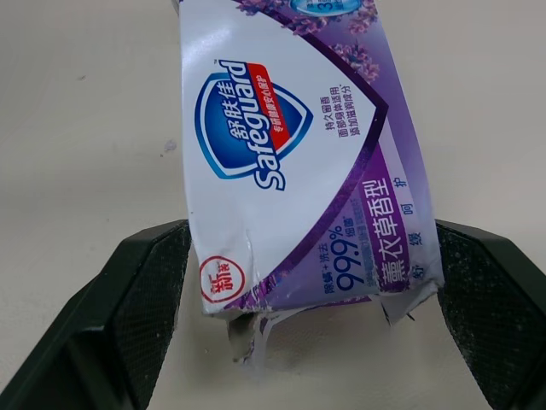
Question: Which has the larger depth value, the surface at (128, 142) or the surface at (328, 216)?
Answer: The surface at (128, 142)

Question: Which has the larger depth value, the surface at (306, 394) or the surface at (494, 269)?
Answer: The surface at (306, 394)

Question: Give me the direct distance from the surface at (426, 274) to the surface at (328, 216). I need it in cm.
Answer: About 2.5 centimeters

